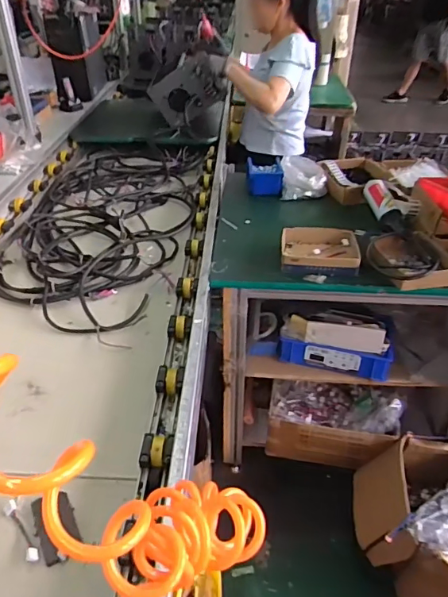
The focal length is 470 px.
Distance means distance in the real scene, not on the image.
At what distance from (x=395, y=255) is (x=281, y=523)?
33.89 inches

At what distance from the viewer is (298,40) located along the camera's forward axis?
70.38 inches

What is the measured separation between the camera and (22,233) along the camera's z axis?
4.437 feet

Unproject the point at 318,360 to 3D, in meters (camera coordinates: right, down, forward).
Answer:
(0.272, 0.176, 1.340)

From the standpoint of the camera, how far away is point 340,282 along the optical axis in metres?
1.067

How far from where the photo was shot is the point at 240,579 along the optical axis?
1271mm

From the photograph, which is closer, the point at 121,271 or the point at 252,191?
the point at 121,271

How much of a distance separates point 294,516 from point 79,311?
2.978 ft

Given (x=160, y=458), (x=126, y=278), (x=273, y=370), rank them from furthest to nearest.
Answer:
(x=273, y=370)
(x=126, y=278)
(x=160, y=458)

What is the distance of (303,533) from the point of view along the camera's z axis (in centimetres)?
140.1

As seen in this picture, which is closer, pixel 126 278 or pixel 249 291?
pixel 249 291

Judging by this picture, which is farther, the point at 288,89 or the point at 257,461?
the point at 288,89

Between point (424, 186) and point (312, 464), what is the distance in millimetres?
899

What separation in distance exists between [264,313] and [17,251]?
2.428 feet

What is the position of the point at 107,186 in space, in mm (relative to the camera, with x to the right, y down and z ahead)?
(-416, -402, 1669)

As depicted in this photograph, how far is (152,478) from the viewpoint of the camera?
2.283 ft

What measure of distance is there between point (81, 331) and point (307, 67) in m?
1.432

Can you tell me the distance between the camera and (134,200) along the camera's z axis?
1593 millimetres

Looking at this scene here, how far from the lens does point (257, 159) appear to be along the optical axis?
1623mm

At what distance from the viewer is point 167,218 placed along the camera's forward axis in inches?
58.77

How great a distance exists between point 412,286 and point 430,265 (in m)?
0.062

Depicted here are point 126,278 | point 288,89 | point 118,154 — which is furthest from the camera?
point 118,154

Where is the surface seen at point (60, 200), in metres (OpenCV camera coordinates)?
(-0.542, -0.325, 1.550)
